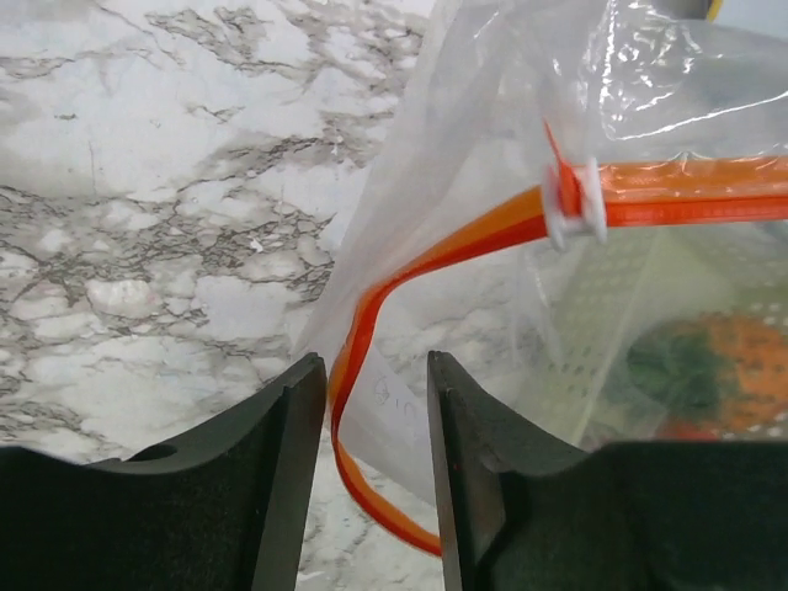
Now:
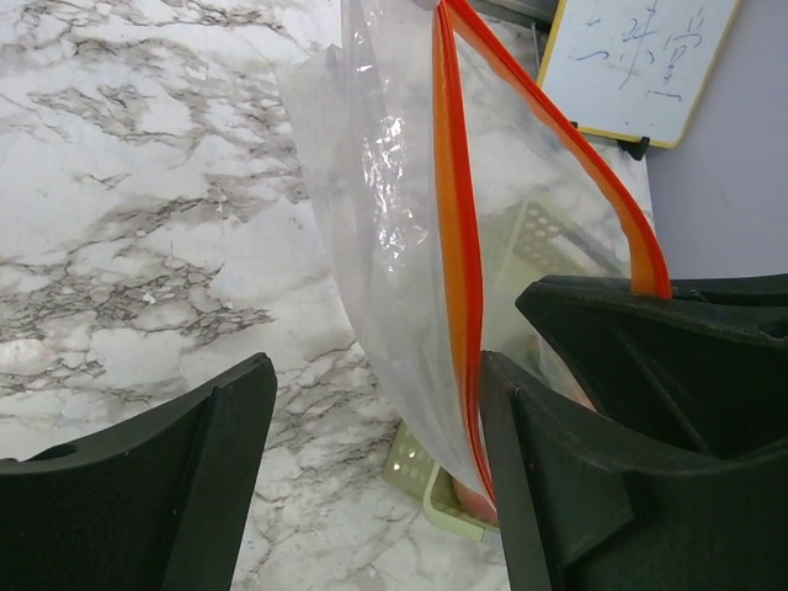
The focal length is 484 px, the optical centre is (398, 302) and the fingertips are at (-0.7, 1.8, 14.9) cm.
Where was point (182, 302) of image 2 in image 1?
[290, 252]
